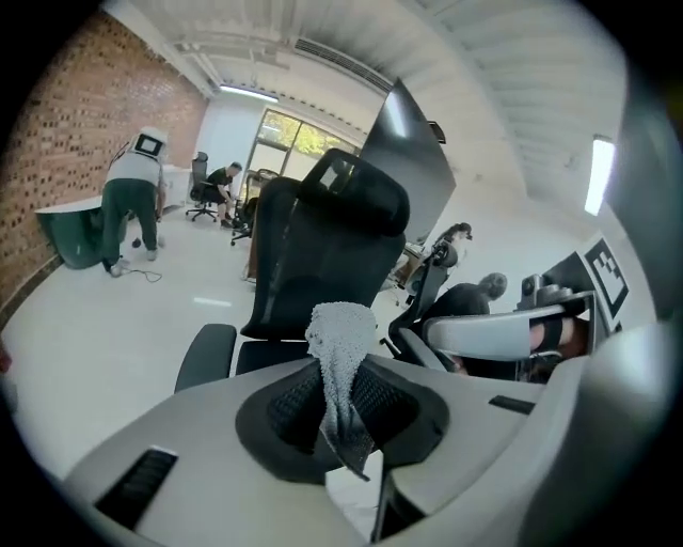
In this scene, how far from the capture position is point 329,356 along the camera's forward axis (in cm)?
9.4

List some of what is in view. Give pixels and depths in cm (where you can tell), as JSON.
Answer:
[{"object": "chair", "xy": [319, 251]}, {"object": "grey knobbly cloth", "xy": [339, 359], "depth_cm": 9.3}]

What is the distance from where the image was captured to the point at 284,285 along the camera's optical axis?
456 mm

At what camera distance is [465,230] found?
89.43 inches

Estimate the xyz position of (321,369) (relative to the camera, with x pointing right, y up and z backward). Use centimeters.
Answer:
(-1.3, -6.2, -9.3)

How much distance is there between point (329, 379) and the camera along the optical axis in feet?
0.299

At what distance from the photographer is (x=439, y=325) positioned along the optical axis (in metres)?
0.105

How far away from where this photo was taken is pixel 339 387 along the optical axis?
3.55 inches

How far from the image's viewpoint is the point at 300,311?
506 millimetres

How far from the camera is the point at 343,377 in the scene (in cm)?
9.1

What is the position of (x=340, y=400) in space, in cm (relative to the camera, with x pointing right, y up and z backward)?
(-0.1, -8.4, -8.9)
